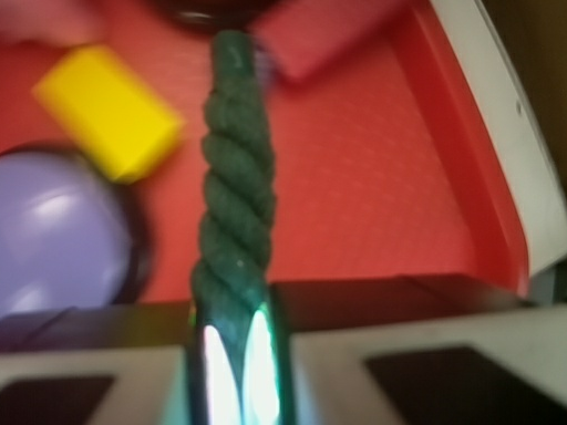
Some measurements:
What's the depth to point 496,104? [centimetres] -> Close to 18.3 centimetres.
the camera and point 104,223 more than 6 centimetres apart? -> Yep.
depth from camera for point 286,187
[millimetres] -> 164 millimetres or so.
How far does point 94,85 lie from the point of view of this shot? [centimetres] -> The camera is 13.3 centimetres from point 94,85.
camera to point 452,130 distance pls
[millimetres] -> Maybe 168 millimetres.
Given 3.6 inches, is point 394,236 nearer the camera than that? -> Nope.
